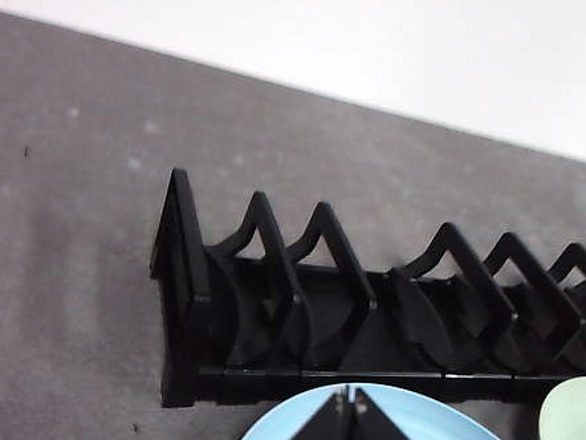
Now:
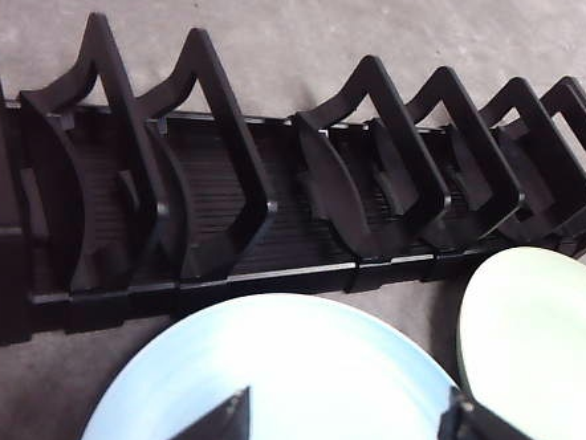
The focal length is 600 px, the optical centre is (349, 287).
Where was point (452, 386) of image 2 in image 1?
out of view
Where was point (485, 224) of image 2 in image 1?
[554, 349]
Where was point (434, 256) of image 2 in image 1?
[512, 376]
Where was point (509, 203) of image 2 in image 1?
[572, 328]
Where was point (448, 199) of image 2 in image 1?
[515, 316]
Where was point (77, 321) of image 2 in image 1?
[227, 393]
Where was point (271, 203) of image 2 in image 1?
[372, 303]
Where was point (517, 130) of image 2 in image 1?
[585, 289]
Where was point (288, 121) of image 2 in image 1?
[385, 275]
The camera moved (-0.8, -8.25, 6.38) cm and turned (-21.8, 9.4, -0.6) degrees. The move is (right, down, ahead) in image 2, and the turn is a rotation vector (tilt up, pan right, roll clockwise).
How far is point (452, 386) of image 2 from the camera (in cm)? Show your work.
Same point in image 1: out of view, so can't triangulate
Depth by eye ~ 31.8 cm
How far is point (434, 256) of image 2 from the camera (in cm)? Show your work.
Same point in image 1: (512, 376)
Lens distortion: small
Without the rotation = (512, 376) rotated by (21.8, -9.4, 0.6) degrees = (411, 146)
Shift in y = 146 - 256 = -110 px
Pixels from centre = 146 - 287 = -141 px
Depth = (focal length * move down - pixels from centre * move ahead) / shift = (600 * (-8.25) - (-141) * 6.38) / (-110) = (-4950 - (-899.58)) / (-110) = -4050.42 / (-110) = 36.8 cm
